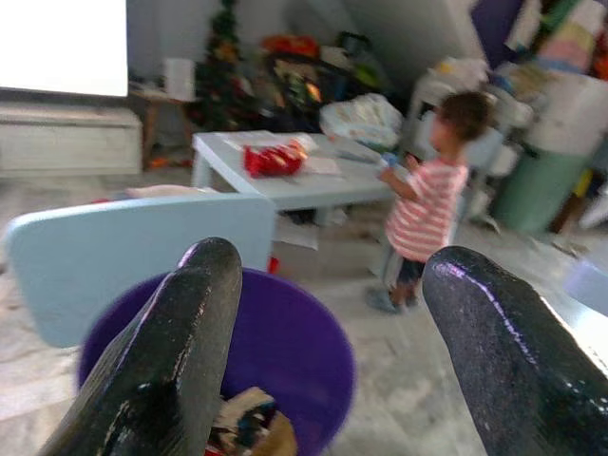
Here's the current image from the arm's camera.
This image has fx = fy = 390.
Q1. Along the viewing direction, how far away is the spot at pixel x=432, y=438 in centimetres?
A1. Approximately 103.1cm

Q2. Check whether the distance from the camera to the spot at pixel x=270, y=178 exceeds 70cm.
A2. Yep

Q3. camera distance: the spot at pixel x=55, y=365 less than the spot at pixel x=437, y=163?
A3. Yep

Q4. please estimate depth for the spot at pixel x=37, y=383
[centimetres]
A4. Approximately 95.1cm

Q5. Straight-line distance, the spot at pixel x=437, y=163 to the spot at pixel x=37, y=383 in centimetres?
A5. Approximately 123.3cm

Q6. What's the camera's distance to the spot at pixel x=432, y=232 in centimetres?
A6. Approximately 126.0cm

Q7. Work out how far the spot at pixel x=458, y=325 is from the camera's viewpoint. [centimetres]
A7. Approximately 8.3cm

